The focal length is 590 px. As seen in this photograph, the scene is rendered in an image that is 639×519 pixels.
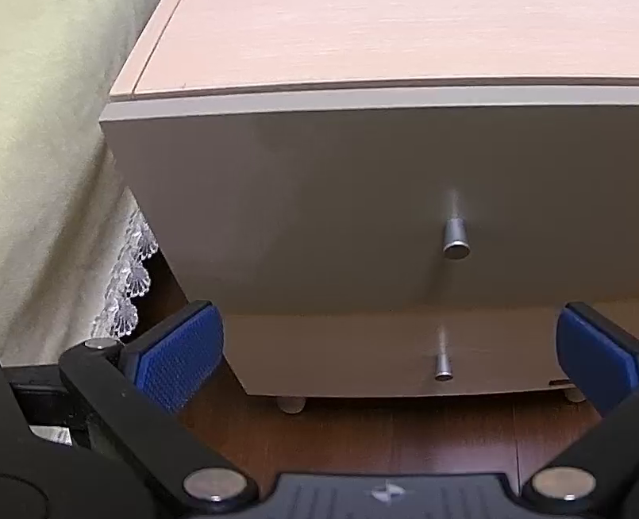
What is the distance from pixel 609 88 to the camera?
279mm

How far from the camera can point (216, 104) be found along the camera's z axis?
0.305m

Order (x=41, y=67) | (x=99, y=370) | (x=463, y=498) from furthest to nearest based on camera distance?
(x=41, y=67), (x=99, y=370), (x=463, y=498)

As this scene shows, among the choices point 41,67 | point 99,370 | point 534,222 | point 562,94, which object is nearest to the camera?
point 99,370

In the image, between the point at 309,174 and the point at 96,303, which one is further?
the point at 96,303

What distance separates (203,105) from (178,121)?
16 mm

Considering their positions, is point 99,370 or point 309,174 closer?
point 99,370

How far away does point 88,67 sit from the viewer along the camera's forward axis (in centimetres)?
51.3

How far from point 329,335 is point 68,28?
376 millimetres

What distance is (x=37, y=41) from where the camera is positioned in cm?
49.3

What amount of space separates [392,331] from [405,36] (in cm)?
24.7

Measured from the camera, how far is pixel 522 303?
0.436m

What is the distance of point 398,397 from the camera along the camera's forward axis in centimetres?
65.3

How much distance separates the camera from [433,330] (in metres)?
0.477

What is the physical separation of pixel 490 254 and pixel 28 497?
1.180 ft

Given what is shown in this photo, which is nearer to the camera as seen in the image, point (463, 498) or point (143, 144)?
point (463, 498)

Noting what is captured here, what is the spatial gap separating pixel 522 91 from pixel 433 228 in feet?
0.362

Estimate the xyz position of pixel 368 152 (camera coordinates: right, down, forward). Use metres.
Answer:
(0.027, -0.058, 0.319)

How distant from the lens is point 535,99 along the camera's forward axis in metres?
0.283

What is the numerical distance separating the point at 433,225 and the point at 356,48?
0.395ft

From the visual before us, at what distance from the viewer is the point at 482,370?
542 mm

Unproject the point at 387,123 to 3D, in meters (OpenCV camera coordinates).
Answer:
(0.035, -0.070, 0.301)

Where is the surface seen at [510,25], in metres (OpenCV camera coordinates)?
(0.109, -0.135, 0.313)
